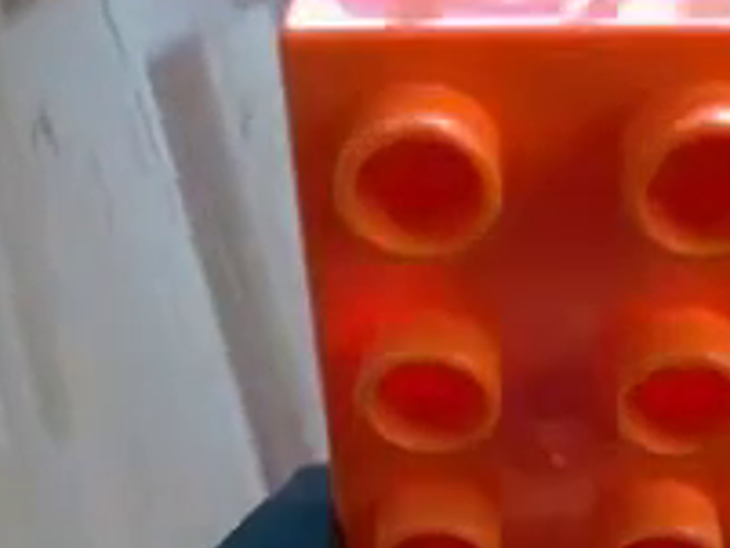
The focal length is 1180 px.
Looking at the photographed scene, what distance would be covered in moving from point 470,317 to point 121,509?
26.5 centimetres

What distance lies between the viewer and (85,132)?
0.38 meters

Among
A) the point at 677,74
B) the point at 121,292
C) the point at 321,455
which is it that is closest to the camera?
the point at 677,74

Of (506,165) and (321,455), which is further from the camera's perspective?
(321,455)

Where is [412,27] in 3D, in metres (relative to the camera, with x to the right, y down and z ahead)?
(0.003, -0.014, 0.067)

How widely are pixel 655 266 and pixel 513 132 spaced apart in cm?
1.3

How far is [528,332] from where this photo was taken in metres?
0.08

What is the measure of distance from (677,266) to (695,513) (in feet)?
0.07

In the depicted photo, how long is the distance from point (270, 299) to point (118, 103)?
0.09 m

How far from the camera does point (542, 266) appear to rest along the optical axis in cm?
7.3

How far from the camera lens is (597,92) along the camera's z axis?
0.07 m

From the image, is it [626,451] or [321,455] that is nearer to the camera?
[626,451]

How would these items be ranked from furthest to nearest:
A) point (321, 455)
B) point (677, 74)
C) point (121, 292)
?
point (121, 292) > point (321, 455) > point (677, 74)

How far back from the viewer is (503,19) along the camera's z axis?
0.218 feet

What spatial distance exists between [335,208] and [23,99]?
340 mm

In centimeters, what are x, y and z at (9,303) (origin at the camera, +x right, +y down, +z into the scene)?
(-10.7, 0.9, 36.0)

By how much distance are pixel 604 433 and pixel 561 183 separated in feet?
0.07

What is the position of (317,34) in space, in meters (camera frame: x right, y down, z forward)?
(-0.003, -0.014, 0.068)

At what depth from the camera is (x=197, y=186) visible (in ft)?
1.18

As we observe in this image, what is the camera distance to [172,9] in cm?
38.9

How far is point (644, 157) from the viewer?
0.07 meters

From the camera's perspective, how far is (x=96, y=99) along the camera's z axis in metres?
0.38
